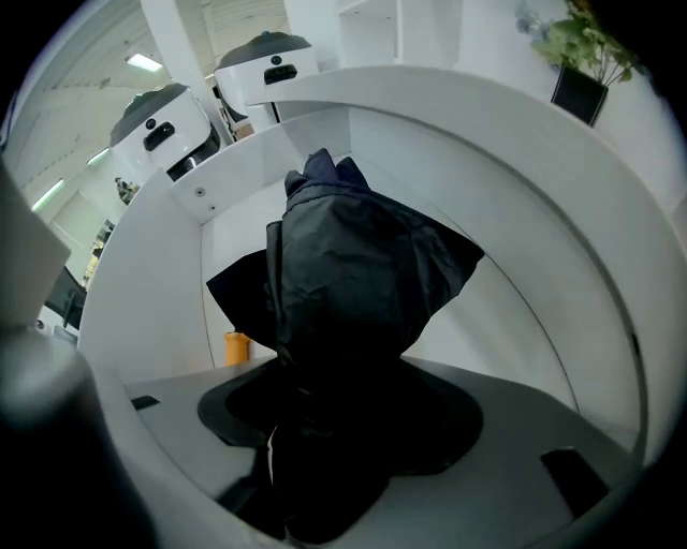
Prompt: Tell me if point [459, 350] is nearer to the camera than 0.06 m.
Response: No.

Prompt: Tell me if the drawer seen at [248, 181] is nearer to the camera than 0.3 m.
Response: Yes.

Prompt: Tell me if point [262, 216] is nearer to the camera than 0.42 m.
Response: Yes.

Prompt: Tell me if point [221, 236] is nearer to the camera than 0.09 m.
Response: No.

